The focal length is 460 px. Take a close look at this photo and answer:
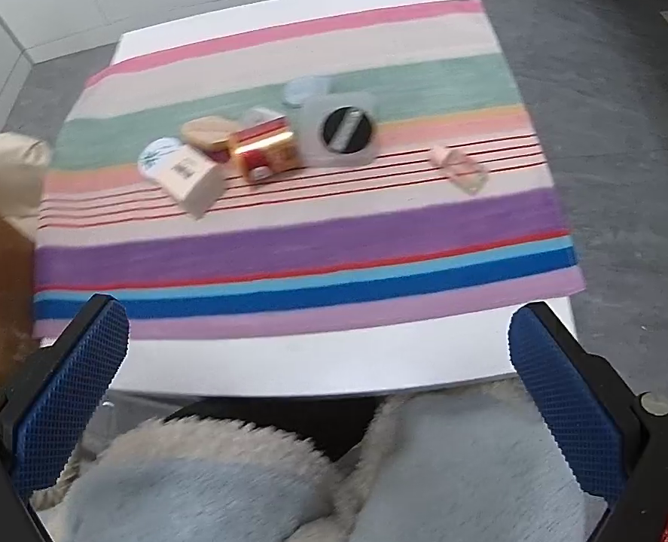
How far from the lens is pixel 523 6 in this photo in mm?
1096

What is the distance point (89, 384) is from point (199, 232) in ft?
1.29

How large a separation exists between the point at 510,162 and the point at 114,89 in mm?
534

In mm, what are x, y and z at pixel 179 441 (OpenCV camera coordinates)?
(-108, 128, 309)

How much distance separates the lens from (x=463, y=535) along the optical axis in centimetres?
25.5

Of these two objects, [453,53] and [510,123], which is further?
[453,53]

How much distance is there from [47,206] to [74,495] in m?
0.36

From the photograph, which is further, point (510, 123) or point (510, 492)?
point (510, 123)

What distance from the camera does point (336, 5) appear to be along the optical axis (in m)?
0.56

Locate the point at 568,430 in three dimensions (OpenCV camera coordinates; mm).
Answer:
(49, 36, 86)

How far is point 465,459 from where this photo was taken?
0.32 m

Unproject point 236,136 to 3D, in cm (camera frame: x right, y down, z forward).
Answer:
(-9.8, -13.2, 43.9)

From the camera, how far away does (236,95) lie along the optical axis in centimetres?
53.1

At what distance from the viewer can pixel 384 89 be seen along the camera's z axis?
19.64 inches

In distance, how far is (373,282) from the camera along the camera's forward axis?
1.390 ft

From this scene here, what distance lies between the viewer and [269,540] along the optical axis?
0.30m

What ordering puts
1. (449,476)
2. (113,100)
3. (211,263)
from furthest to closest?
(113,100) → (211,263) → (449,476)

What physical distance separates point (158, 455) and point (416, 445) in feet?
0.68

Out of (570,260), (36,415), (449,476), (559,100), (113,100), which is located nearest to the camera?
(36,415)

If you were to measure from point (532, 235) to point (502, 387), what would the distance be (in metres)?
0.15

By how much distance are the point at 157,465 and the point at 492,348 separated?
0.28 m

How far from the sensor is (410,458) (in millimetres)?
367

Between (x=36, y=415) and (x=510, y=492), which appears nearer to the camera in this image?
(x=36, y=415)
